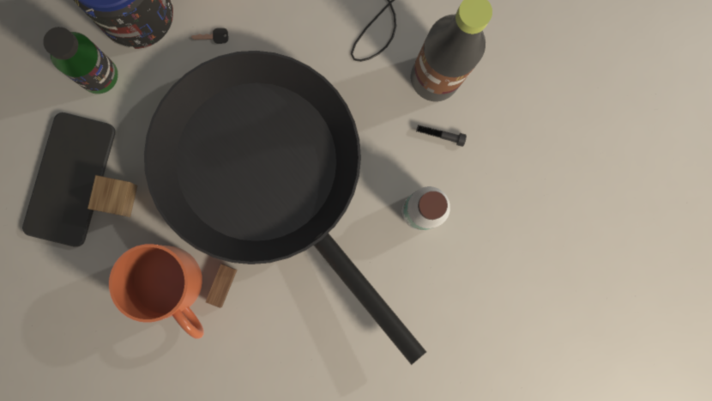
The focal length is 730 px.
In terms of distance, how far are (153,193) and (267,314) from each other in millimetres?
188

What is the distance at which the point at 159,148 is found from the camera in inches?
32.31

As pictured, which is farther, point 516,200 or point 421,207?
point 516,200

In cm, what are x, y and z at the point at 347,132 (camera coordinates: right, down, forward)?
(-0.9, -7.7, 82.9)

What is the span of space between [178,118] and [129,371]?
0.292 m

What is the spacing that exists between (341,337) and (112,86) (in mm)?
396

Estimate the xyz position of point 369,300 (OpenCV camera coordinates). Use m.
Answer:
(0.014, 0.107, 0.787)

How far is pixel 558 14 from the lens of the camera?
2.910 ft

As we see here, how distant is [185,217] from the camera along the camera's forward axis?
0.824 m

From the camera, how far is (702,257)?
34.25 inches

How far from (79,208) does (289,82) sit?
28.0 centimetres

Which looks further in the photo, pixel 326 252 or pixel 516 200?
pixel 516 200

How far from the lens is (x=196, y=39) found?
0.860 metres

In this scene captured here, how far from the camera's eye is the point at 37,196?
83.1 centimetres

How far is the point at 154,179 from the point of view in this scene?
81.0cm

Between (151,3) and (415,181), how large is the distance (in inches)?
13.94

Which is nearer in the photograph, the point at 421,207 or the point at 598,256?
the point at 421,207

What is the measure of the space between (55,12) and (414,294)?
1.762 ft

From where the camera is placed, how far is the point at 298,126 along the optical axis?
2.809ft

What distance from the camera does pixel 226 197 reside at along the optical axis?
0.845 meters

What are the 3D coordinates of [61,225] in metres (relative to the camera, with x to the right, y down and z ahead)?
(-0.335, 0.028, 0.829)
